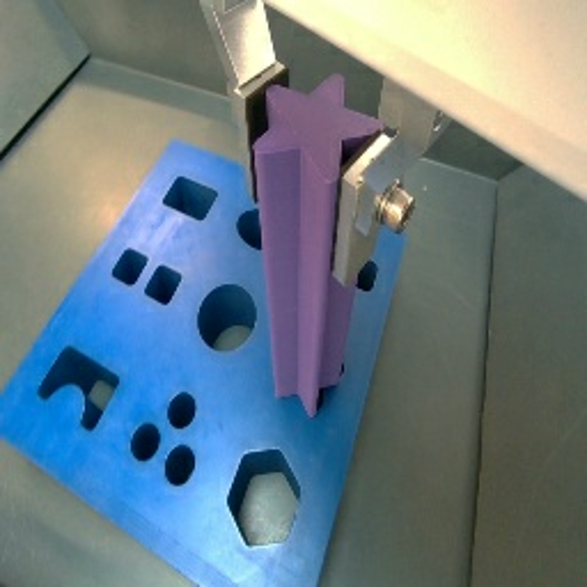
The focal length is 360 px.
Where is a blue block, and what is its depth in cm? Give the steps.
Location: (124, 397)
Endpoints: (63, 304), (353, 435)
Span in the image = √((353 - 63)² + (435 - 304)²) = 318 px
Real span ≈ 22.6 cm
Distance = focal length × real span / span in the image = 360 × 22.6 / 318 = 25.6 cm
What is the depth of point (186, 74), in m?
0.455
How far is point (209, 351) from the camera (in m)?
0.253
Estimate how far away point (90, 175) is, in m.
0.400
